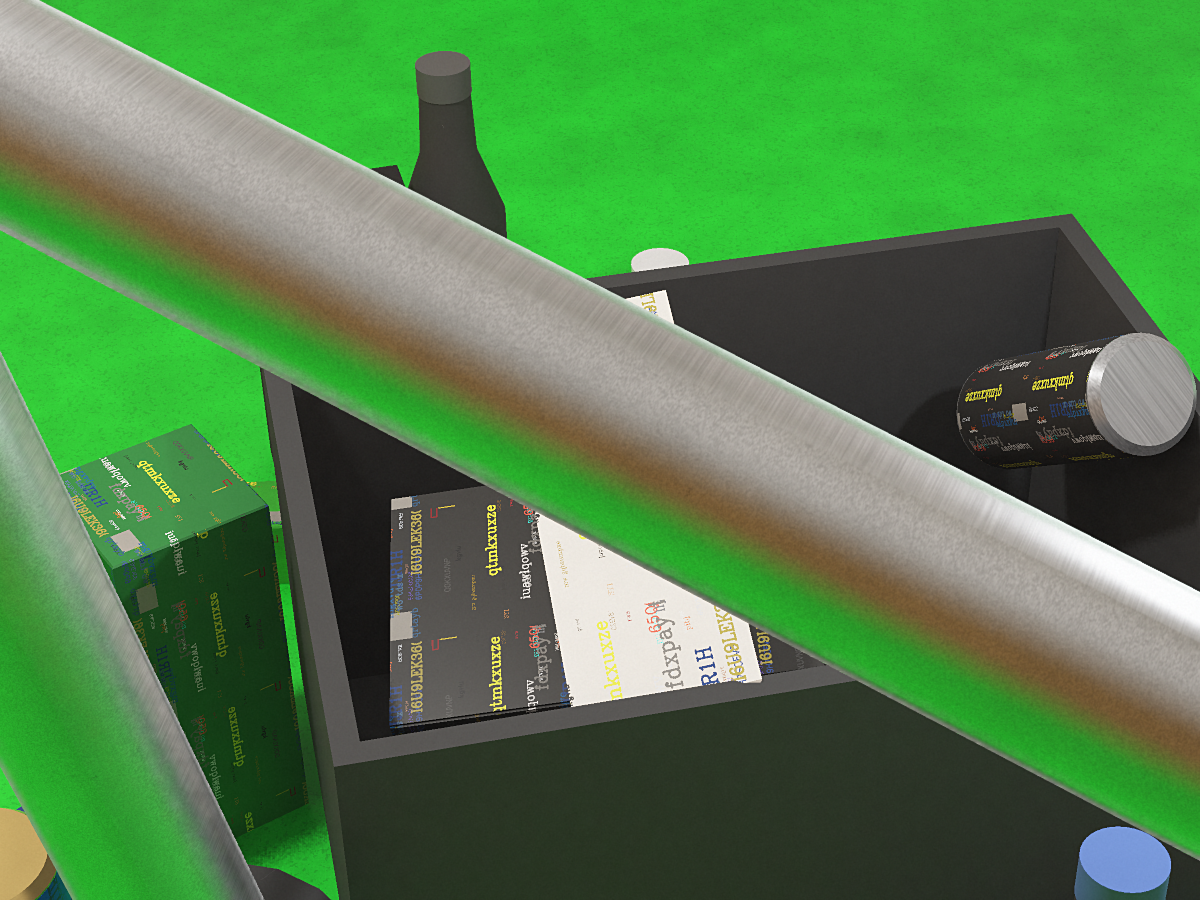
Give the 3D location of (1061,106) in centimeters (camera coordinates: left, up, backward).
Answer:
(-33.7, 25.1, -167.4)

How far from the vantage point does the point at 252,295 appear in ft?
1.767

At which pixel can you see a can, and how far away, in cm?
(1078,403), 98.2 cm

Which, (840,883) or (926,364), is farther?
(926,364)

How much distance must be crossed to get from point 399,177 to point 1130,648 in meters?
0.798

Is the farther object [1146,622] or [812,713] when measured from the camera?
[812,713]

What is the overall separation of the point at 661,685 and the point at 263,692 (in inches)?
10.67

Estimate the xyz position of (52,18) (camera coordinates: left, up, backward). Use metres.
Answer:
(0.134, 0.105, -0.559)

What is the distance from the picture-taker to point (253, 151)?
54.3 centimetres

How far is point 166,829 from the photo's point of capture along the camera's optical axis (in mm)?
724

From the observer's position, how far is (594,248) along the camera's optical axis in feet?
5.012

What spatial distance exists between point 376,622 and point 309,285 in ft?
2.117

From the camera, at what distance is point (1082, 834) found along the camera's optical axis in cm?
93.3

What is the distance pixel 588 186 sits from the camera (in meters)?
1.594

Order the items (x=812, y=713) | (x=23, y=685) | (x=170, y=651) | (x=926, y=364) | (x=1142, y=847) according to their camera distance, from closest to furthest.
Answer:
(x=23, y=685), (x=1142, y=847), (x=812, y=713), (x=170, y=651), (x=926, y=364)

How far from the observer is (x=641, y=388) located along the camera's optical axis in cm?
52.6

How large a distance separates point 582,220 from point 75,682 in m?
0.910

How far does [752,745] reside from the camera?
86.2 centimetres
